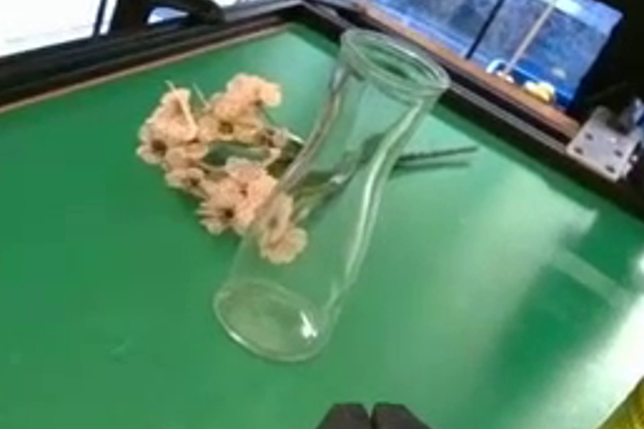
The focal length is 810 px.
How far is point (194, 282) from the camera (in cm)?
40.1
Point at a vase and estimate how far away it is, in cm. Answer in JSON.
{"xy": [301, 252], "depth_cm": 34.4}
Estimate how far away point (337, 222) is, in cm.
33.3
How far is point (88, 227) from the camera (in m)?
0.405
